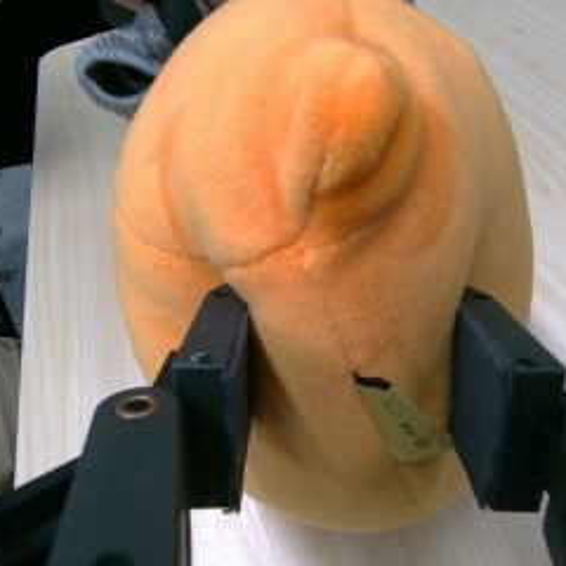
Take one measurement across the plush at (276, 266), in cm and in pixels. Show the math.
Physical size ~ 10.2 cm
Edges: (116, 266), (531, 266)
Size in pixels = 531 - 116 = 415 px
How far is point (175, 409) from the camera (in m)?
0.068
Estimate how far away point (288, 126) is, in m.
0.078
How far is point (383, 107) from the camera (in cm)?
7.4
